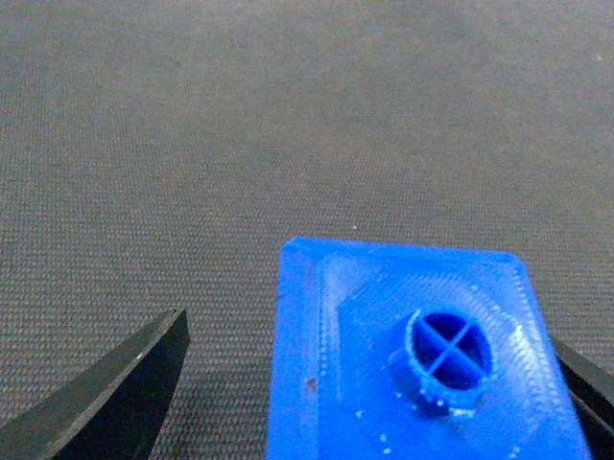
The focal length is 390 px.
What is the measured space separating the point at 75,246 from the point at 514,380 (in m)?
0.15

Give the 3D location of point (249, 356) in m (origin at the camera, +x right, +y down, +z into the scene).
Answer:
(-0.022, 0.039, 0.129)

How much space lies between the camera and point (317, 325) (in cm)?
6.5

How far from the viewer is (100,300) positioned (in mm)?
136

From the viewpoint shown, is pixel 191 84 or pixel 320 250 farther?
pixel 191 84

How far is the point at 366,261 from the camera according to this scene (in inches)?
2.79

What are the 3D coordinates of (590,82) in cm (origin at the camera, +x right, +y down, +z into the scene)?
(20.1, -11.5, 27.7)

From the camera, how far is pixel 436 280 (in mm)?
70

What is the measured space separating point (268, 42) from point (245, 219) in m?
0.16

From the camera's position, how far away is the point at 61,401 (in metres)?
0.07

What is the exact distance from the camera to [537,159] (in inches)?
8.35

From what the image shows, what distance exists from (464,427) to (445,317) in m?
0.02

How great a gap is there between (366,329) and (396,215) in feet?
0.38

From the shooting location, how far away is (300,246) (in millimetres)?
76

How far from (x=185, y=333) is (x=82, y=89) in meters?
0.18

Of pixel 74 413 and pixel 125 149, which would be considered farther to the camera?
pixel 125 149

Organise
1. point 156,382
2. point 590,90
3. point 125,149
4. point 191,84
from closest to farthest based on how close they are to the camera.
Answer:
point 156,382 → point 125,149 → point 191,84 → point 590,90

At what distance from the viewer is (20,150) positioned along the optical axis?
0.574ft

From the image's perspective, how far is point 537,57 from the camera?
0.964 feet

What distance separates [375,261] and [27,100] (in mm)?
217

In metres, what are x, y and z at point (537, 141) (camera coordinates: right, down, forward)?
(0.131, -0.058, 0.223)

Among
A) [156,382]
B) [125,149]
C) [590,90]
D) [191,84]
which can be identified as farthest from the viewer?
[590,90]

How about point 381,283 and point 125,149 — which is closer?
point 381,283
